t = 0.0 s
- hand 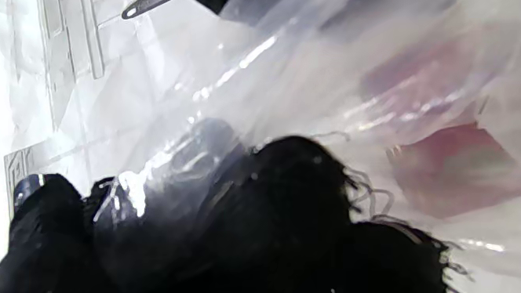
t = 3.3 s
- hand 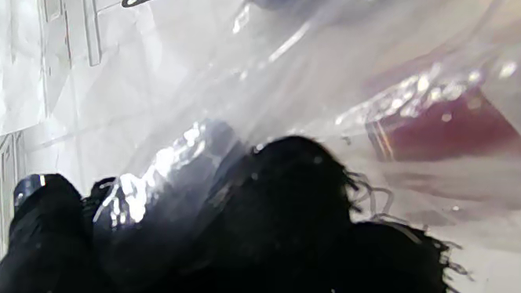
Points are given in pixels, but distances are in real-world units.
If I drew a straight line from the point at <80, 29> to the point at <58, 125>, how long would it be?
151 mm
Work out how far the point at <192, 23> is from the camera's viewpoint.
581 mm
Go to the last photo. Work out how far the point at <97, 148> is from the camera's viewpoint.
561 mm
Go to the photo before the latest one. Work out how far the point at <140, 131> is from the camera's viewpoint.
567 mm
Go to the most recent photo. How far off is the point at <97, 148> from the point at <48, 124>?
95 mm
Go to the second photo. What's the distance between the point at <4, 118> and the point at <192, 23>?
321 mm
